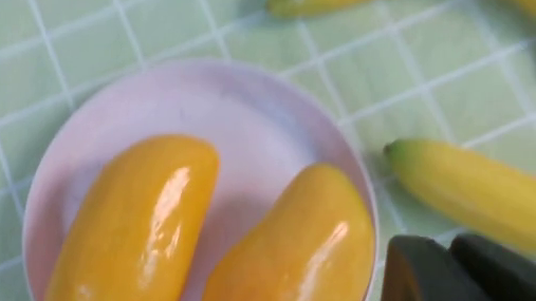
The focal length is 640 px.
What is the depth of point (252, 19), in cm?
38.2
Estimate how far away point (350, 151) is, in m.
0.340
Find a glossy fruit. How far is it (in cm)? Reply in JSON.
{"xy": [283, 296], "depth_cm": 28.0}
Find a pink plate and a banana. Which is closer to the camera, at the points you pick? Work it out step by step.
Pink plate: at (266, 129), depth ≈ 36.3 cm
Banana: at (485, 194), depth ≈ 31.9 cm
Comparison: 31.9 < 36.3
Answer: banana
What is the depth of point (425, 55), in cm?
37.1
